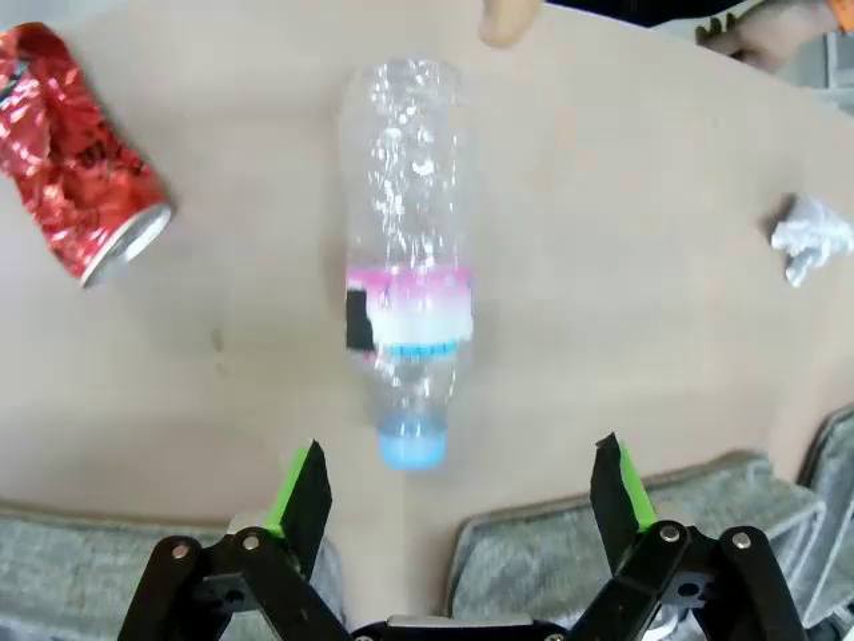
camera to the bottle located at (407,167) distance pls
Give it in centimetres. ~17.0 centimetres
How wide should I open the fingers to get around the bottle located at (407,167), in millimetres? ~46 millimetres
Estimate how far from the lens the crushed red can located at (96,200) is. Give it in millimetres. ~148 millimetres
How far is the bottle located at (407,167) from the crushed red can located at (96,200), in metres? ~0.121 metres
